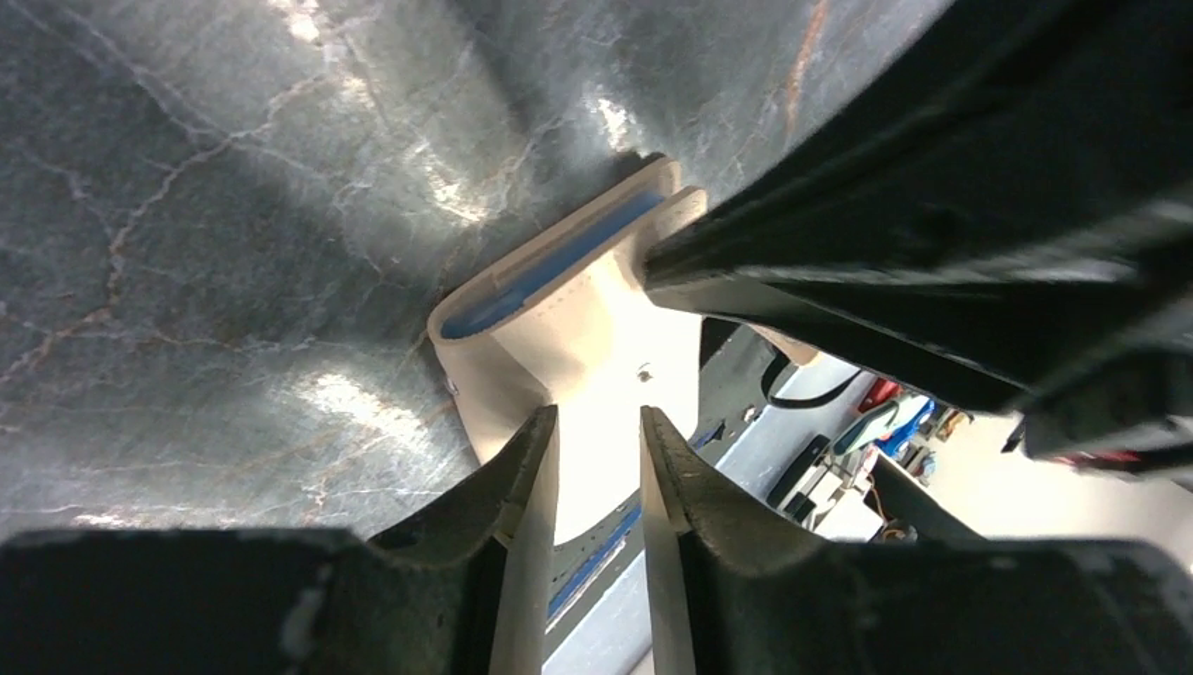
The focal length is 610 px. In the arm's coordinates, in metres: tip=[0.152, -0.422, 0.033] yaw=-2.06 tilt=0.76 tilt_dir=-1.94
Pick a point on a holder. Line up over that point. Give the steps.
Holder: pixel (591, 331)
Spot straight below the gripper: (576, 396)
Offset right in the picture ~ 0.006 m
Offset up in the picture ~ 0.018 m
Picture right, in the arm's axes = (cos(yaw), sin(yaw)) = (cos(-2.06), sin(-2.06)) = (-0.470, -0.883)
Picture up, in the arm's axes = (-sin(yaw), cos(yaw)) = (0.883, -0.470)
Move = offset right * picture right + offset up * picture up = 0.006 * (-0.470, -0.883) + 0.018 * (0.883, -0.470) = (0.013, -0.014) m
New position = tip + move = (0.152, -0.422) + (0.013, -0.014) = (0.165, -0.436) m
Distance to move = sqrt(0.013**2 + (-0.014)**2) = 0.019 m
Lined up to begin with (within 0.02 m)? 0.019 < 0.02, so yes
